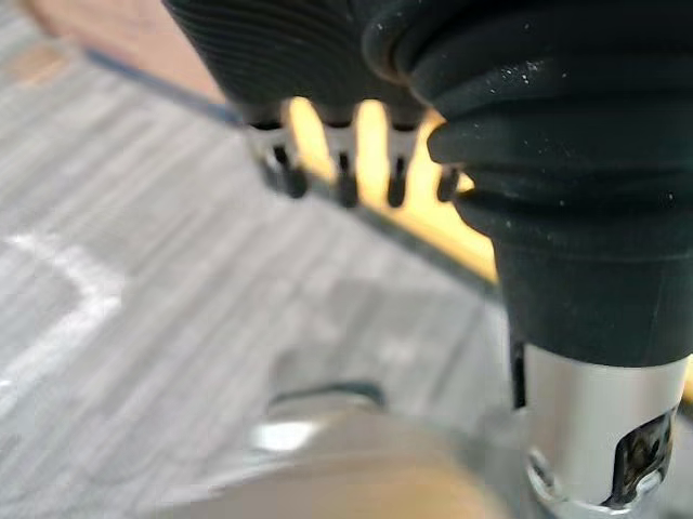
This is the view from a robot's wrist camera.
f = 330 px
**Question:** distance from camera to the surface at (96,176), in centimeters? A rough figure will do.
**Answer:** Its depth is about 61 cm.

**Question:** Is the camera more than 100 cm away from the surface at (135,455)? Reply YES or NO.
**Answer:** NO.

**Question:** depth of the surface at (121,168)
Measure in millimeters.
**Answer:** Maybe 619 mm.

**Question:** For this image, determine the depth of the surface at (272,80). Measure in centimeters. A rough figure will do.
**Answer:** Depth: 9 cm.

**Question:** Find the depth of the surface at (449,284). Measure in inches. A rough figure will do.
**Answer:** That's 22 in.

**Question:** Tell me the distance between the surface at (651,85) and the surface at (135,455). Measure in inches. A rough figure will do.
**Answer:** Best guess: 23 in.

